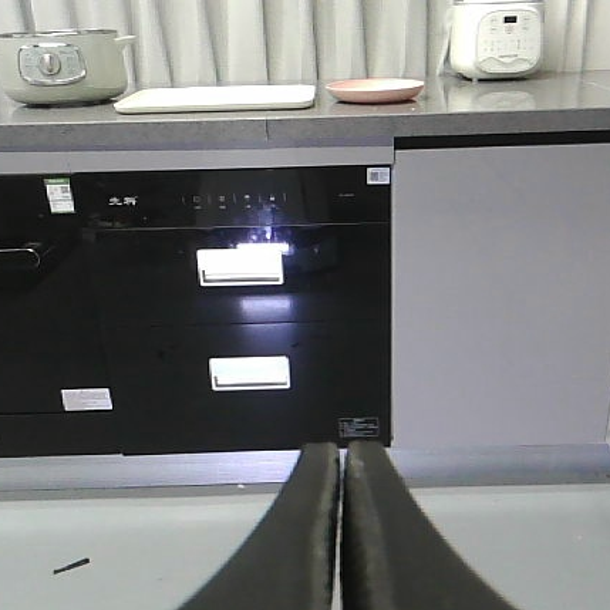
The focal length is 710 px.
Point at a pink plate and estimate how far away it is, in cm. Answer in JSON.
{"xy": [364, 91], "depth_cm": 132.6}
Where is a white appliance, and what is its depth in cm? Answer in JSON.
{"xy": [496, 34], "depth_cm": 158.1}
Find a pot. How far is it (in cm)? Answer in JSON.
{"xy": [74, 64], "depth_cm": 136.9}
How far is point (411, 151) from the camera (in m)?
1.274
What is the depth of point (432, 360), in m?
1.459
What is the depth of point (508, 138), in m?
1.267
